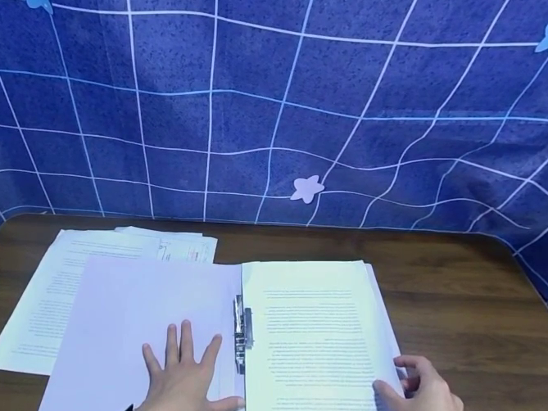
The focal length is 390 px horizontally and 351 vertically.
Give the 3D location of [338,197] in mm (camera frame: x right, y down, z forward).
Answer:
(114, -16, 745)

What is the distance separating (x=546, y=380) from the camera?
0.644 meters

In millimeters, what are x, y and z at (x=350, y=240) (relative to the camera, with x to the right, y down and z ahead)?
(145, 76, 801)

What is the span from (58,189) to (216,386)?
1.556 ft

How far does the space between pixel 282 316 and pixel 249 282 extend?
8.2 cm

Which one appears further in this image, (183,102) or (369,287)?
(369,287)

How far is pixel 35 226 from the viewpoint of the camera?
0.713 meters

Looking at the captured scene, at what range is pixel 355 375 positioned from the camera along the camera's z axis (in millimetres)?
574

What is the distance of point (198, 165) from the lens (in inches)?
24.51

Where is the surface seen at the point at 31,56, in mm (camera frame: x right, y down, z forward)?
(-323, -223, 473)

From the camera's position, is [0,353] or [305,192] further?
[305,192]

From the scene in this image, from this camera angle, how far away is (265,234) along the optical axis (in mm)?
774

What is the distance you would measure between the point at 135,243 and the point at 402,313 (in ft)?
1.569

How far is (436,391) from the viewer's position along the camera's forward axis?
49.2 centimetres

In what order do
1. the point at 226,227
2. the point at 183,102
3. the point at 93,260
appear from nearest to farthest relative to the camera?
the point at 183,102 → the point at 93,260 → the point at 226,227

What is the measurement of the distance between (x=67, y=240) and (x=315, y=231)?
0.488m

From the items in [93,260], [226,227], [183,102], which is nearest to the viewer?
[183,102]

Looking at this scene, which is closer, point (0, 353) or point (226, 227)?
point (0, 353)

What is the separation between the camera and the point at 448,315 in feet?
2.271

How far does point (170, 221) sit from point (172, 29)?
0.423 meters

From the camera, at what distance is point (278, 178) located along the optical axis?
2.213ft

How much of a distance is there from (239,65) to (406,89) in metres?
0.209

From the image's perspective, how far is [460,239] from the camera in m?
0.869
